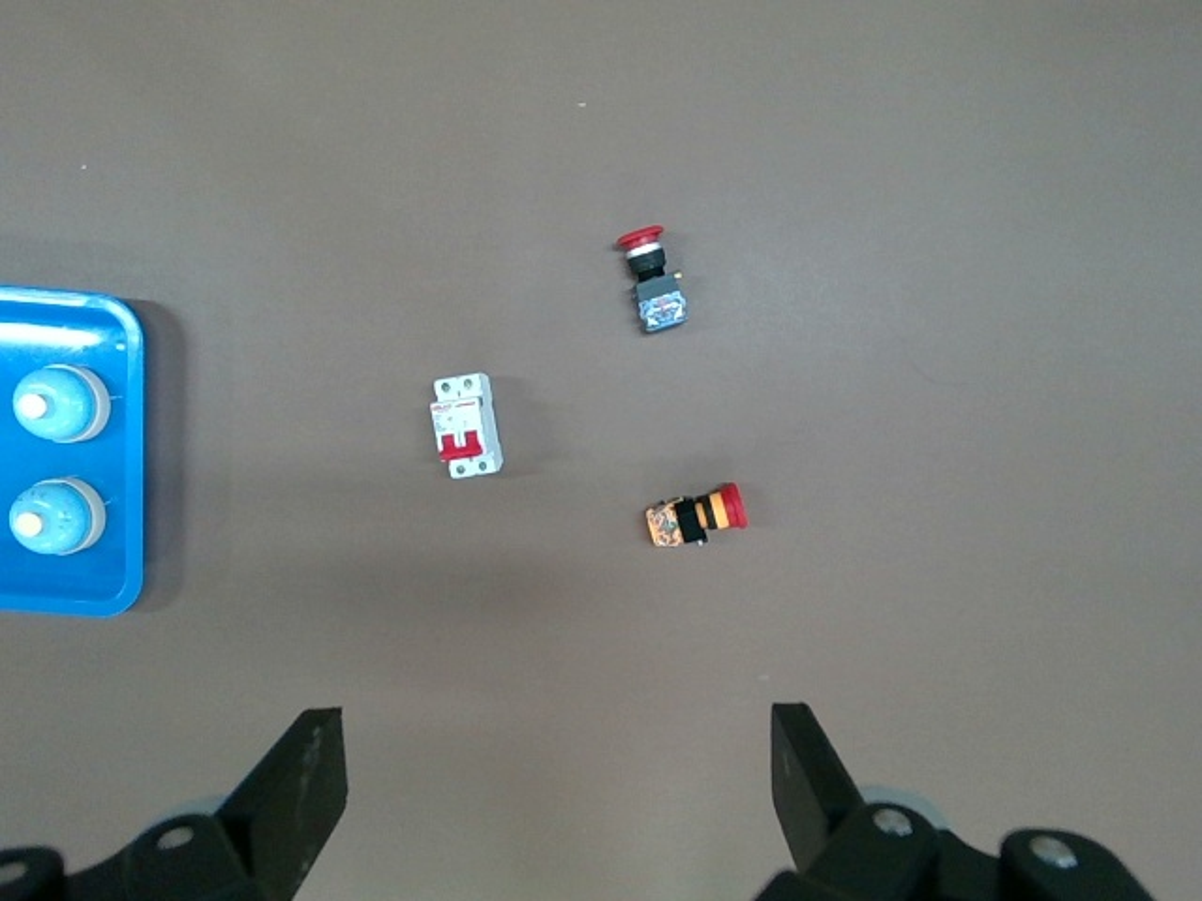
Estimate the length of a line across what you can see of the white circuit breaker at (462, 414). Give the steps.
Physical span ≈ 7.8 cm
Edge pixels: (456, 376), (474, 475)
Span in pixels = sqrt((474 - 456)^2 + (475 - 376)^2) = 101 px
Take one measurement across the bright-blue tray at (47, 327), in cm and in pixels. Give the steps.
Physical span ≈ 26.0 cm
Edge pixels: (72, 293), (72, 612)
Span in pixels = 612 - 293 = 319 px
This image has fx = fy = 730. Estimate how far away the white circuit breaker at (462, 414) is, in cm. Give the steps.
Depth = focal length * physical span / span in pixels = 730 * 7.8 / 101 = 56.4 cm
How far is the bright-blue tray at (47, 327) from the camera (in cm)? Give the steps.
Depth = focal length * physical span / span in pixels = 730 * 26.0 / 319 = 59.5 cm
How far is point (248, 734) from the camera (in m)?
0.64
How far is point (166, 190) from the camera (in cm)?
58.4
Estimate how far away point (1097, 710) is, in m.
0.62
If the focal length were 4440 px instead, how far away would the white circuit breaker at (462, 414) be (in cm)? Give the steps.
Depth = focal length * physical span / span in pixels = 4440 * 7.8 / 101 = 342.9 cm
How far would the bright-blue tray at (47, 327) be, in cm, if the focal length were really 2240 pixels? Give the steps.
Depth = focal length * physical span / span in pixels = 2240 * 26.0 / 319 = 182.6 cm
